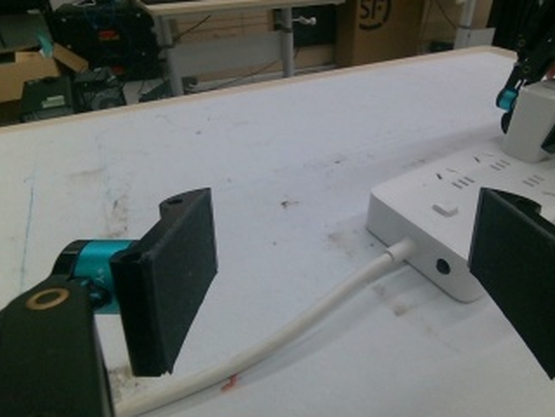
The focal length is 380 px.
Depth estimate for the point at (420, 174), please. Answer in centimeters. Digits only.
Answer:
25.2
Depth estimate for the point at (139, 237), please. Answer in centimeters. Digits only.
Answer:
26.4
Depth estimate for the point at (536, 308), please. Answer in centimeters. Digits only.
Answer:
7.6
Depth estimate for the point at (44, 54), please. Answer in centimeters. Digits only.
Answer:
222.0
